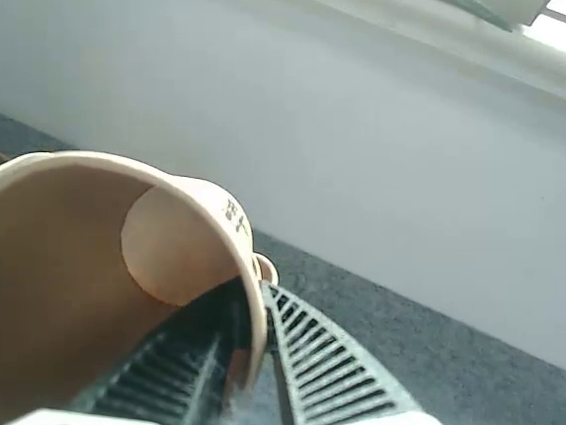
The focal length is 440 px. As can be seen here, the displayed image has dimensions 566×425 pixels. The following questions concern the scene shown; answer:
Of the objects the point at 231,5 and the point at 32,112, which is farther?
the point at 32,112

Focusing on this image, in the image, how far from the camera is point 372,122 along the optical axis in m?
0.393

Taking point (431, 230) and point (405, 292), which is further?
point (405, 292)

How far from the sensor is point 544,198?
0.378 m

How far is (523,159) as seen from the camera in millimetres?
369

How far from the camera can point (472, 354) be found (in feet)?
1.420

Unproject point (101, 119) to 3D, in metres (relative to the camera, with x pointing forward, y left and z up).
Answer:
(0.493, 0.202, 0.104)

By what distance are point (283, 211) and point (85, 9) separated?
279 mm

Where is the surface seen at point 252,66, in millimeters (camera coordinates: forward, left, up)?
(406, 28, 133)

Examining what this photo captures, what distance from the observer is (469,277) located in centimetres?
43.8

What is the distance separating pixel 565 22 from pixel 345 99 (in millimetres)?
170

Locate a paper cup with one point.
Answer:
(92,285)

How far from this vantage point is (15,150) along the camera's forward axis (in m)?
0.485

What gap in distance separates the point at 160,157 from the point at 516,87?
1.150 feet

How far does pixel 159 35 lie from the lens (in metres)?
0.421

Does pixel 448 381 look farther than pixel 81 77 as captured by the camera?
No

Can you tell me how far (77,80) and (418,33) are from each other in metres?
0.355

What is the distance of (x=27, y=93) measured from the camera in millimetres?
509
